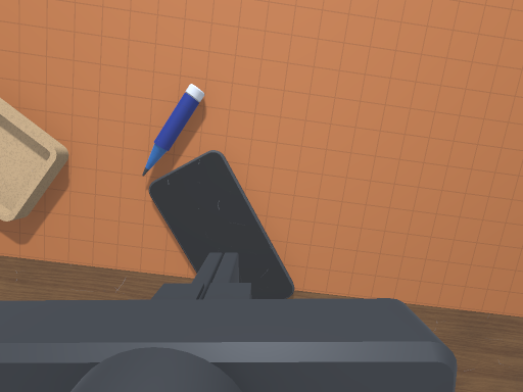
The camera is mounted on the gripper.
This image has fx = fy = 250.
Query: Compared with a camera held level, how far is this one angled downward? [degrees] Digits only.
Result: 82
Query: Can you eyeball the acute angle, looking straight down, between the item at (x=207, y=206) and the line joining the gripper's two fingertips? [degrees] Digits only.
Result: 63
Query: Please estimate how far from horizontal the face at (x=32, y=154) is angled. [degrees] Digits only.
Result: 0
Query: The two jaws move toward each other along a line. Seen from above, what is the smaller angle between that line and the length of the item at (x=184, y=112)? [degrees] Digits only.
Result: 54
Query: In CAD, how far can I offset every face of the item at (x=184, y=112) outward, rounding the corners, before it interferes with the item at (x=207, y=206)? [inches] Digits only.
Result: 0.3
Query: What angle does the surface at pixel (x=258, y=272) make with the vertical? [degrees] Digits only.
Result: 90
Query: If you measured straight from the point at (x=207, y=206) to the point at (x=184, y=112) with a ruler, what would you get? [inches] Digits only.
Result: 3.2
